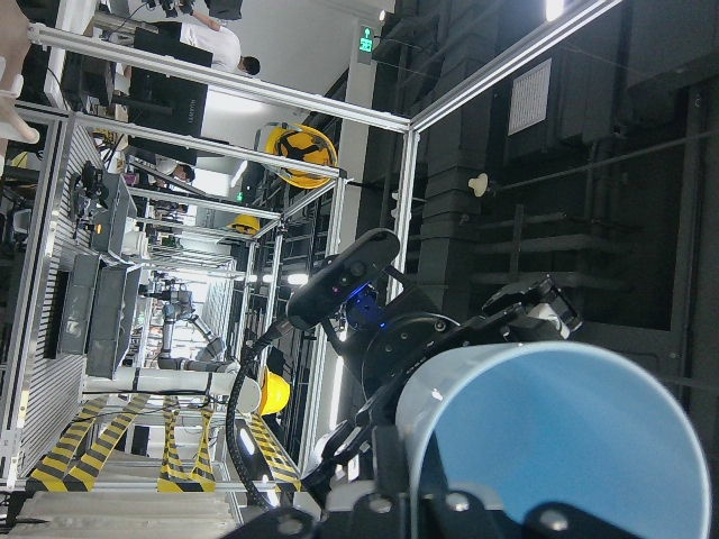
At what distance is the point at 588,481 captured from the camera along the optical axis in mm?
180

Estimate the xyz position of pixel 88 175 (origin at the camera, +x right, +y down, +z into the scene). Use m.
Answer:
(-0.985, -0.345, 1.868)

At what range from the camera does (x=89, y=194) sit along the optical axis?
1841 mm

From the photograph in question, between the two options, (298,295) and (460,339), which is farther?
(298,295)

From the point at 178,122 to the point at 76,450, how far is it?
132.3 centimetres

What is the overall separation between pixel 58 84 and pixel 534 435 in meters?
1.948

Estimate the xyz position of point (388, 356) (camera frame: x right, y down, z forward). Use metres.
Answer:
(0.015, 0.049, 0.298)

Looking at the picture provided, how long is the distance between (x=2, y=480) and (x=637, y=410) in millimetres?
1809

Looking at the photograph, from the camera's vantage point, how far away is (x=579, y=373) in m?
0.169

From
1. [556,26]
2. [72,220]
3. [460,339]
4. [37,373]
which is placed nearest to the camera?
[460,339]

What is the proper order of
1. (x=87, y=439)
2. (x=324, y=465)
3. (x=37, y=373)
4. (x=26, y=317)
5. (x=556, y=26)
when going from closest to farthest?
(x=324, y=465)
(x=556, y=26)
(x=26, y=317)
(x=37, y=373)
(x=87, y=439)

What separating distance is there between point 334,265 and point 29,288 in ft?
5.054

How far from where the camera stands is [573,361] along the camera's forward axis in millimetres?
164

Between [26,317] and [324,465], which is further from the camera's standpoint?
[26,317]

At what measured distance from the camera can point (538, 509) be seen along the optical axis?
10.9 cm

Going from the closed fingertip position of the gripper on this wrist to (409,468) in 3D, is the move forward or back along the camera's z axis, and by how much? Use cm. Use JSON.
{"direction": "back", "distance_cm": 2.7}

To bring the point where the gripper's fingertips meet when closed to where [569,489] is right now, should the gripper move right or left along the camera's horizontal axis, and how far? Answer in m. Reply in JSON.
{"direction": "right", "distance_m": 0.061}

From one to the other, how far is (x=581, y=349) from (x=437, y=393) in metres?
0.048

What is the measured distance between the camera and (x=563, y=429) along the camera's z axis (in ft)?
0.617

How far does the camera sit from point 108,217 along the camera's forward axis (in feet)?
6.713

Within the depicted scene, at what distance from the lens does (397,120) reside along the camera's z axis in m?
1.350

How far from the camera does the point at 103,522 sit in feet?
8.279

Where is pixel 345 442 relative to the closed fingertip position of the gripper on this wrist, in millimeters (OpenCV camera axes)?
(-21, 25, 90)

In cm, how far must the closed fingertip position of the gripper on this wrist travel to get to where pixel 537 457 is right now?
6.7

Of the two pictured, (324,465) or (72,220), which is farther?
(72,220)

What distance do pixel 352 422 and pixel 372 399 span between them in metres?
0.021

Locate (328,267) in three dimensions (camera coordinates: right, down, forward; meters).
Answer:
(-0.021, -0.002, 0.327)
